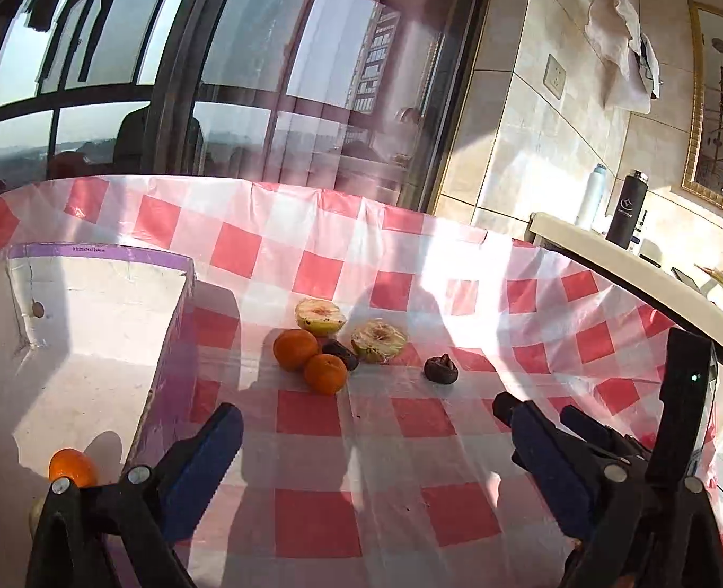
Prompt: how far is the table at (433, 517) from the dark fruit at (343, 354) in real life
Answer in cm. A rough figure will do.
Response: Approximately 18 cm.

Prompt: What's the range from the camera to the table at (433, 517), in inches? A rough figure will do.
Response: Approximately 8 in.

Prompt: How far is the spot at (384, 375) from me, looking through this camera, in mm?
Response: Approximately 353 mm.

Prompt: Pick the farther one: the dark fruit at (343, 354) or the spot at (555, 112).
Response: The spot at (555, 112).

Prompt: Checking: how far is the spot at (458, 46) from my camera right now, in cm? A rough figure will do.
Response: Approximately 53 cm.

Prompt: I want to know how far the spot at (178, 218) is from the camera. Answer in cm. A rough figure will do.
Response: Approximately 34 cm.

